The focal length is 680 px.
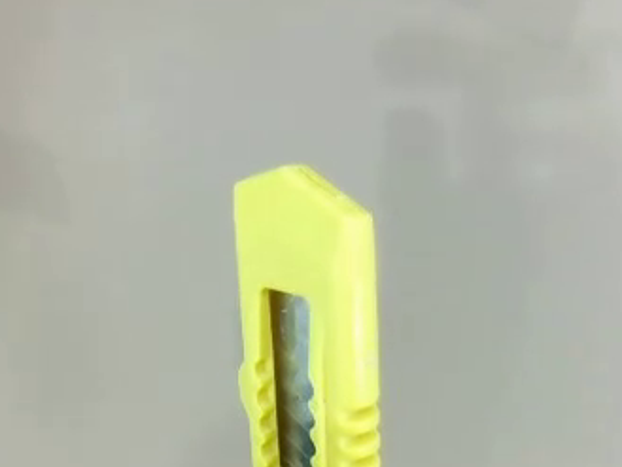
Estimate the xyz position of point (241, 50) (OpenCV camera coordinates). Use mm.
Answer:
(-26, -70, 256)

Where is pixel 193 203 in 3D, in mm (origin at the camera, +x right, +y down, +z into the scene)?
(-46, -12, 269)

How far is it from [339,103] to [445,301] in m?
0.091

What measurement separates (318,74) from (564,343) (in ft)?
0.504

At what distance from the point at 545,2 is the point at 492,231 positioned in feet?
0.314

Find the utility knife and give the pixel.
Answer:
(309, 428)

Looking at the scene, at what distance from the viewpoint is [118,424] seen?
289 millimetres

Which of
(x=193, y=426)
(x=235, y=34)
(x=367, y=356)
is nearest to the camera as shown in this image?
(x=367, y=356)

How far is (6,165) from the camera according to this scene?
0.263 metres

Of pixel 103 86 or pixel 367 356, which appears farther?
pixel 103 86

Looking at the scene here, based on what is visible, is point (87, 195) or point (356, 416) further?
point (87, 195)

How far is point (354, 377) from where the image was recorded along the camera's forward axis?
0.089 m

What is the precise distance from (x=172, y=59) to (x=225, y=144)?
0.039 m

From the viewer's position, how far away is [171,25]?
0.831 ft

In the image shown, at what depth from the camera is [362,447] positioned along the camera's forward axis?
91 millimetres

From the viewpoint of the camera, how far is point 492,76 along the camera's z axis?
26.0 centimetres

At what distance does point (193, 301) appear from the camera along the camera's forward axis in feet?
0.910

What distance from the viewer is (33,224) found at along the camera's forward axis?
0.881 ft
